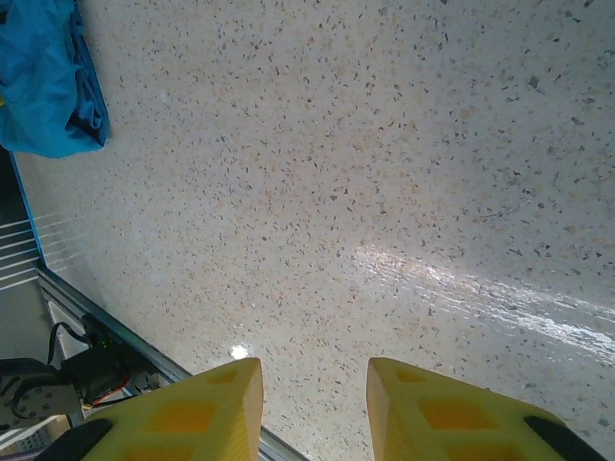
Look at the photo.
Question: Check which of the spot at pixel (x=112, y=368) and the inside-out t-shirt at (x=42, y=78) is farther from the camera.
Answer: The spot at pixel (x=112, y=368).

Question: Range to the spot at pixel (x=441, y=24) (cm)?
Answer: 15.9 centimetres.

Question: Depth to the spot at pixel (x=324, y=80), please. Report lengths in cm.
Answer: 20.3 centimetres.

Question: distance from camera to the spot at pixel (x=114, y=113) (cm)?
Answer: 35.9 centimetres.

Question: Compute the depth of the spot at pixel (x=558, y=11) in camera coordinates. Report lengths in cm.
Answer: 13.4 centimetres.

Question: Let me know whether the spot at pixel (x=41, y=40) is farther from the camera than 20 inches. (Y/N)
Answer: N.

